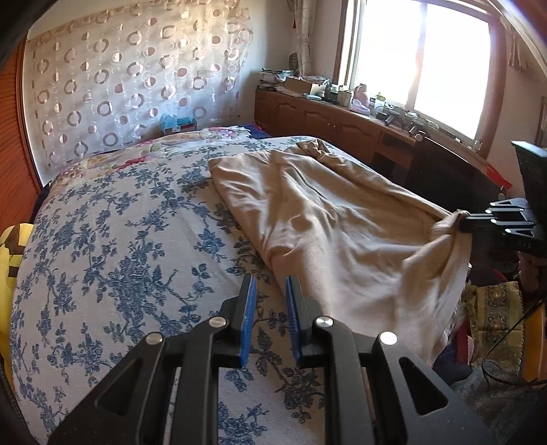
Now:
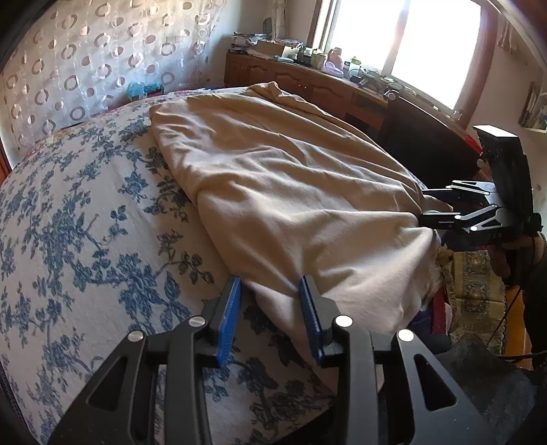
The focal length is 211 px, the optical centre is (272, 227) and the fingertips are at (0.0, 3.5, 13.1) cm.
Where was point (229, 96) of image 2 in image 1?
[282, 155]
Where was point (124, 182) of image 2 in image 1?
[199, 239]
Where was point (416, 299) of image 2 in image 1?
[443, 334]
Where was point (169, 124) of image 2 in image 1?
[233, 181]
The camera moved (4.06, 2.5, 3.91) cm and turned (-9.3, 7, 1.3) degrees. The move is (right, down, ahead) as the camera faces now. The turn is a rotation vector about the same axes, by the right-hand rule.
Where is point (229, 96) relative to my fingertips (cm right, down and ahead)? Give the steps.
In image 1: (282, 155)
Lens distortion: too large to triangulate
Depth ~ 24.5 cm
Right of the camera ~ -5.9 cm
Down from the camera ~ -18.1 cm
From the fingertips = (right, down, depth) - fingertips = (-5.9, -18.1, 24.5) - (0.0, 3.5, 13.1) = (-5.9, -21.6, 11.4) cm
Would closing now pinch that exact spot? no
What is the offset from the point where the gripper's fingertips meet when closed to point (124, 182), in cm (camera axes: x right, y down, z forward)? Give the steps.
In image 1: (199, 239)
Lens distortion: too large to triangulate
Depth ~ 16.7 cm
Right of the camera ~ -14.5 cm
Down from the camera ~ -4.5 cm
From the fingertips = (right, down, depth) - fingertips = (-14.5, -4.5, 16.7) - (0.0, 3.5, 13.1) = (-14.5, -8.0, 3.6) cm
Would closing now pinch that exact spot? no
